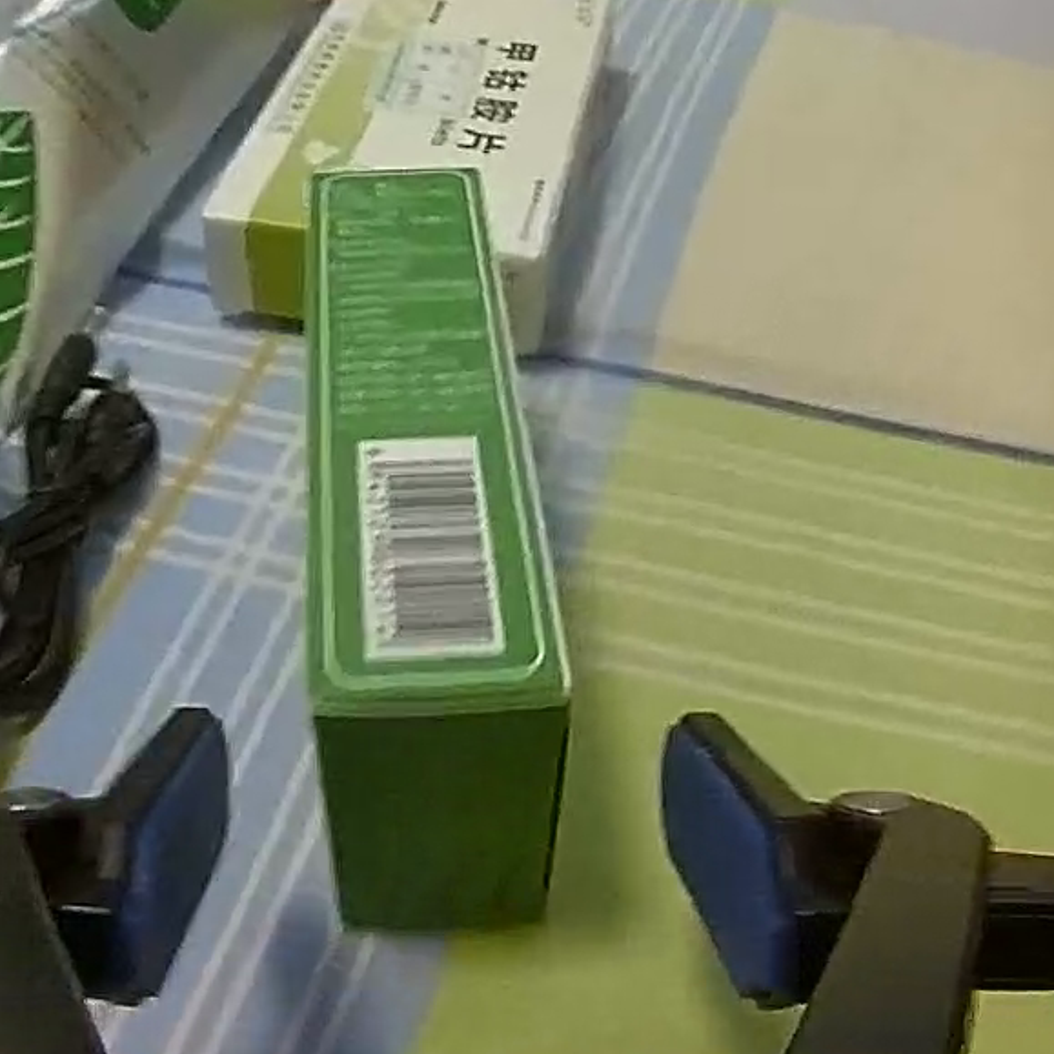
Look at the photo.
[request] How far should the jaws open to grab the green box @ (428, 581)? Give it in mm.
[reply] 30 millimeters
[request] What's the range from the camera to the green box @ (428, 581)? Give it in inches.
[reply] 6.5 inches
